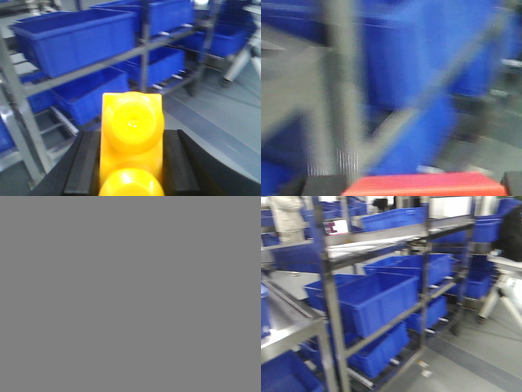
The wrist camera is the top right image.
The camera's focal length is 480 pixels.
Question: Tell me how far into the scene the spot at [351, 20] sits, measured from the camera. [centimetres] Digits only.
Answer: 59.0

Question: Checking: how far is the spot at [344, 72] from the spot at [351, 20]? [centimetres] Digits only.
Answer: 6.6

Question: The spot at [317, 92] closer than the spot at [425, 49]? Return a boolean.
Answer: true

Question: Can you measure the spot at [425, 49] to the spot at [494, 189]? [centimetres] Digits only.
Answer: 68.0

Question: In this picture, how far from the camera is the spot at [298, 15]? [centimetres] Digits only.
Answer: 65.0

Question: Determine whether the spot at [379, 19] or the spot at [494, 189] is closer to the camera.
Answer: spot at [494, 189]

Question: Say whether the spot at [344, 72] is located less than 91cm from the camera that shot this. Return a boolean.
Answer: true

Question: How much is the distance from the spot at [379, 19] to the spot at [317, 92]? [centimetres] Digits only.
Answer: 17.0

